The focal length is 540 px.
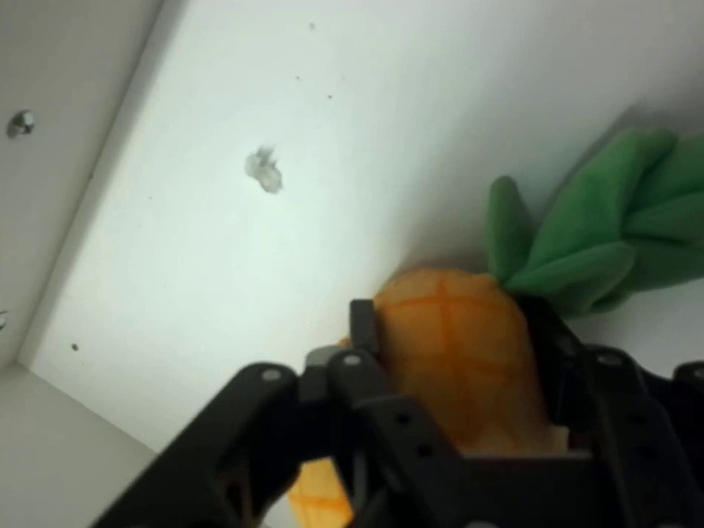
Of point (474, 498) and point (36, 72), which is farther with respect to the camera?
point (36, 72)

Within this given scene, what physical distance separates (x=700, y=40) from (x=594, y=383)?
111 millimetres

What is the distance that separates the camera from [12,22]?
0.13 meters

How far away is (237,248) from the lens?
20.8cm

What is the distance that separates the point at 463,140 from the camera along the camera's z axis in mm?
179

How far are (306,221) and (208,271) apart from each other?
1.84 inches

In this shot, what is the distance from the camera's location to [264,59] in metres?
0.18

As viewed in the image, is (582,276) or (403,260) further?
(403,260)

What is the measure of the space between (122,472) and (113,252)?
0.10 m

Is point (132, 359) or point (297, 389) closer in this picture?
point (297, 389)

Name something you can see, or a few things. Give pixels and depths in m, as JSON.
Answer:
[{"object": "pineapple plush toy", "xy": [635, 213], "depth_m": 0.150}]

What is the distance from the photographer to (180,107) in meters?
0.19

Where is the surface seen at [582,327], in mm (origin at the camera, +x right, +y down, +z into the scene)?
(81, 22, 190)

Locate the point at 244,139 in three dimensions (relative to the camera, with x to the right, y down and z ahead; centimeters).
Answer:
(-3.8, -4.4, 19.2)

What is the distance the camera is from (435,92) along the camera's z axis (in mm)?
175

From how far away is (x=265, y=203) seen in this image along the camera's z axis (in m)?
0.20

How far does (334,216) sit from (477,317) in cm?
7.0

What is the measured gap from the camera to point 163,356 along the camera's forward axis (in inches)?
9.16
